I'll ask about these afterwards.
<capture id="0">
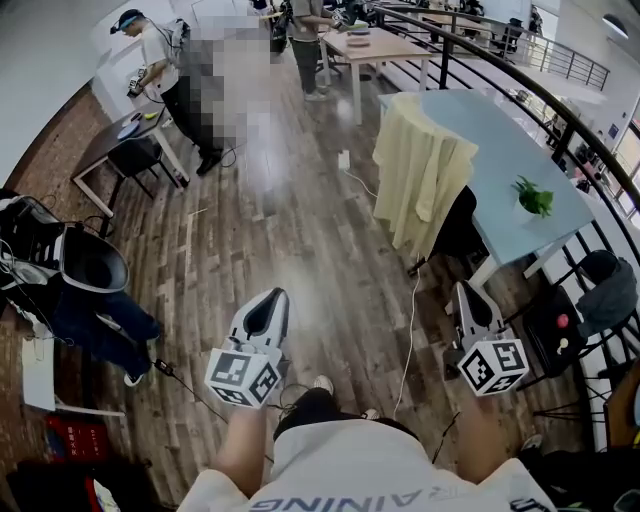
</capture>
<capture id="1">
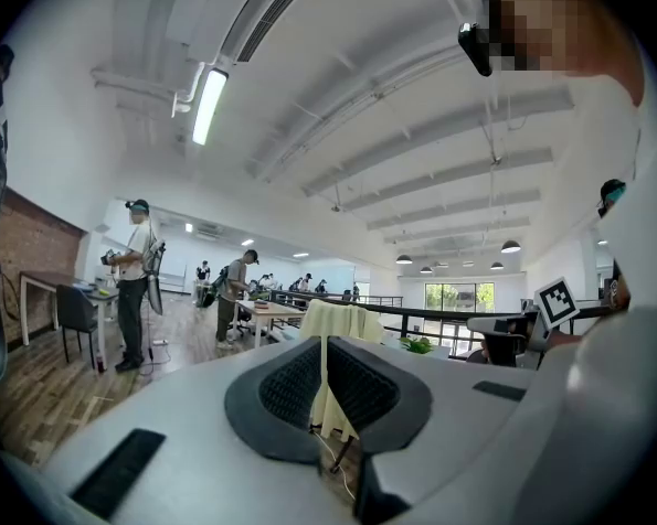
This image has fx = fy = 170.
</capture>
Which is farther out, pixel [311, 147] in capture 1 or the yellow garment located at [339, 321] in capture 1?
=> pixel [311, 147] in capture 1
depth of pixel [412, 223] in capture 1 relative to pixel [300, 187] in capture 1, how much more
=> 4.4 ft
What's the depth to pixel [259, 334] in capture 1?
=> 6.6 ft
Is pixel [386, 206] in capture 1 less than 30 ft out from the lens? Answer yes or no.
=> yes
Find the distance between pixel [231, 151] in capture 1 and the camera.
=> 8.5 ft
